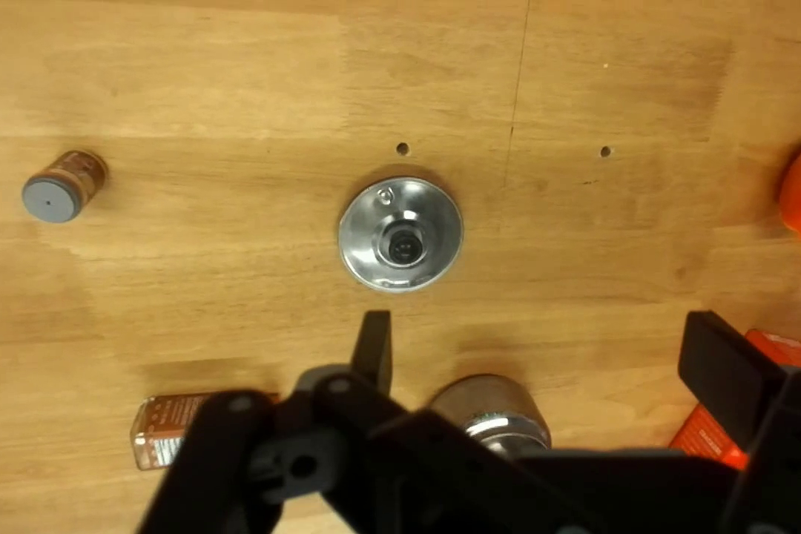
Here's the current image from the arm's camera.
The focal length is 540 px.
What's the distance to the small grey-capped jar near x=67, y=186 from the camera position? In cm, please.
30.2 cm, roughly.

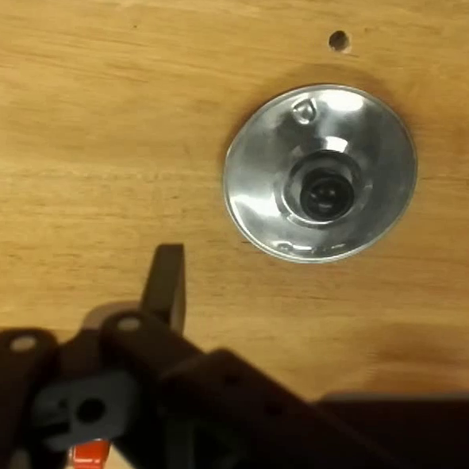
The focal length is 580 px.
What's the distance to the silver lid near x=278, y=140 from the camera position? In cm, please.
27.1 cm, roughly.

